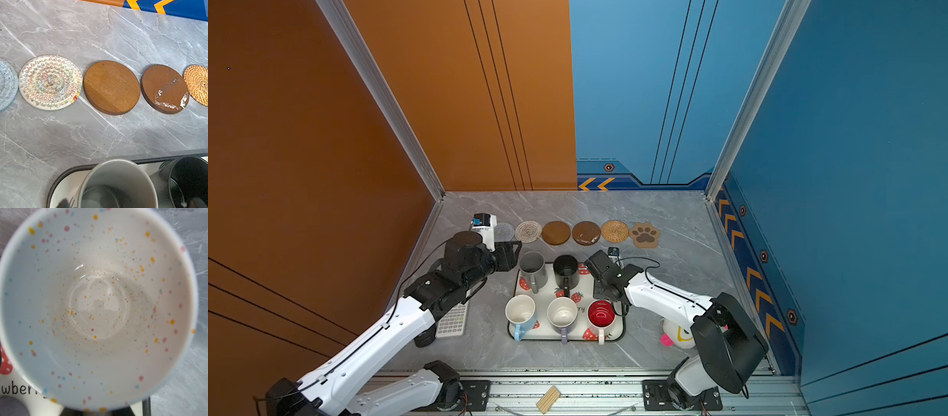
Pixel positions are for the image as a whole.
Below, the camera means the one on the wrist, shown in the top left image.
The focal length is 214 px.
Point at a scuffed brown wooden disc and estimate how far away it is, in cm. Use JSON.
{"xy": [165, 92], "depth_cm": 43.8}
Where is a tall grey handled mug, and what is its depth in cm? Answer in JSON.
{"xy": [118, 207], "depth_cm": 30.2}
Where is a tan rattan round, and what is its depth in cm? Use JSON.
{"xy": [203, 84], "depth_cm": 49.7}
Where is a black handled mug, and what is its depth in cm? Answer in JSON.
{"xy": [193, 184], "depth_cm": 31.3}
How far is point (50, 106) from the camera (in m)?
0.347
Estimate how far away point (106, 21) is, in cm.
50.7
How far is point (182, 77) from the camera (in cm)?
49.4
